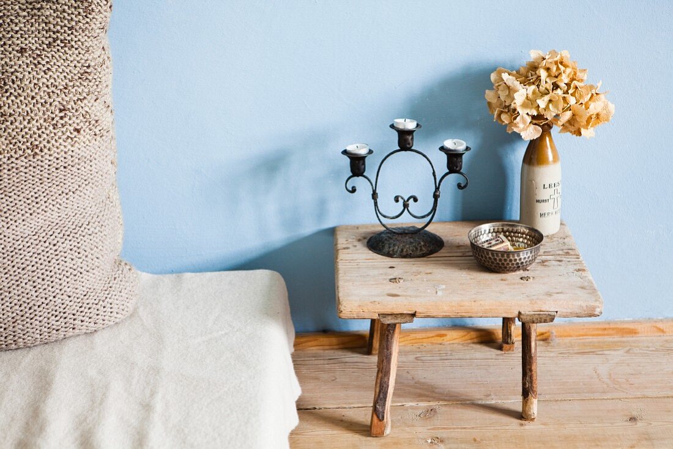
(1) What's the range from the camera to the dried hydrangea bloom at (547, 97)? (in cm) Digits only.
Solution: 167.2
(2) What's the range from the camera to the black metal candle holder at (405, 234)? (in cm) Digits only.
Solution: 180.2
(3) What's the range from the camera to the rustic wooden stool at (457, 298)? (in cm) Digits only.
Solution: 163.3
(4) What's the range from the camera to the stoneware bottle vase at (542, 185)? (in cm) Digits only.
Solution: 176.7
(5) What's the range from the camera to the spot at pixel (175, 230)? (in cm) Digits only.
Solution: 187.9
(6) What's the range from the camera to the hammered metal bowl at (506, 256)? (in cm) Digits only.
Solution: 166.0
